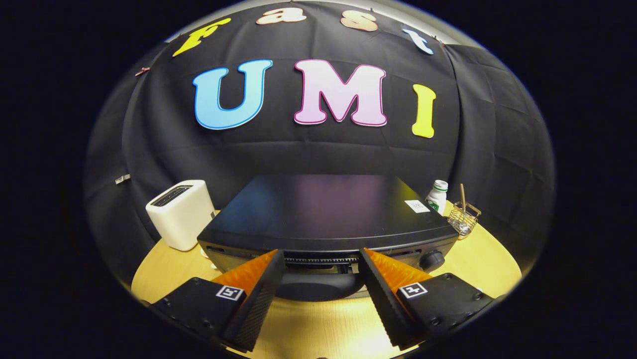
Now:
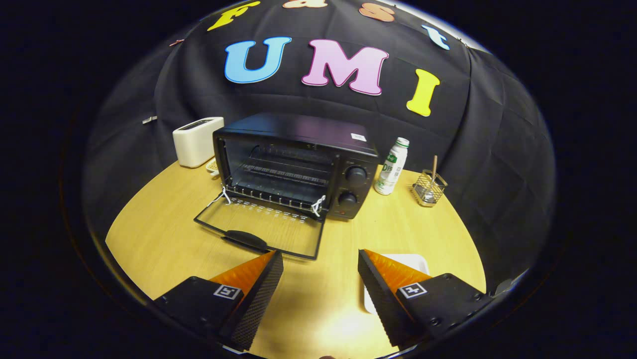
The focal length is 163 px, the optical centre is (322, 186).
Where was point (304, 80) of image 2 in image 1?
[298, 117]
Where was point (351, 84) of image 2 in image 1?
[353, 115]
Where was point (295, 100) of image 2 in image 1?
[291, 147]
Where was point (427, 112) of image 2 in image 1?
[431, 133]
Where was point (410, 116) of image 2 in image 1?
[416, 142]
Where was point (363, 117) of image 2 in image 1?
[372, 157]
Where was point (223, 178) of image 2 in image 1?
hidden
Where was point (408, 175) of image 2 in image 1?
hidden
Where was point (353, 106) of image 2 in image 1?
[359, 144]
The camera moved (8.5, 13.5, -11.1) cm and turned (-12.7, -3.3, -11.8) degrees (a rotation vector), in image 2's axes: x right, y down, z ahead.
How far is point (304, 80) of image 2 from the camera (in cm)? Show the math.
In image 1: (298, 117)
Lens distortion: too large to triangulate
Depth ~ 55.5 cm
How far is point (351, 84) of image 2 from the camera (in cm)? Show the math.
In image 1: (353, 115)
Lens distortion: too large to triangulate
Depth ~ 57.3 cm
